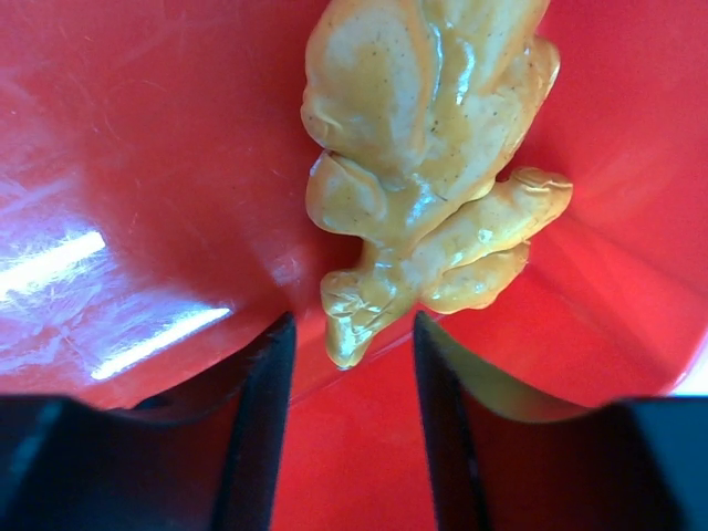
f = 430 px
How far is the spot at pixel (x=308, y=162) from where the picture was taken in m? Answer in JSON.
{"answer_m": 0.120}
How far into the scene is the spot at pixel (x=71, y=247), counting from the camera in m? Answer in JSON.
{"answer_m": 0.104}
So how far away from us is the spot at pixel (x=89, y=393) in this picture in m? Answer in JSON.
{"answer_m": 0.131}
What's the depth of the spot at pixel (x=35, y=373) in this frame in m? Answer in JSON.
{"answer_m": 0.119}
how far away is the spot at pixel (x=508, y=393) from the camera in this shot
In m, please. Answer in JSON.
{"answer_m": 0.080}
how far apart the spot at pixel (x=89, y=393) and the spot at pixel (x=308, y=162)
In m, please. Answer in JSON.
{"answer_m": 0.098}
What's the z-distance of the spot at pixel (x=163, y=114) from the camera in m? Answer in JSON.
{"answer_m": 0.097}
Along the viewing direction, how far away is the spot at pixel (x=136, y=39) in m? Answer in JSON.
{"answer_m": 0.087}
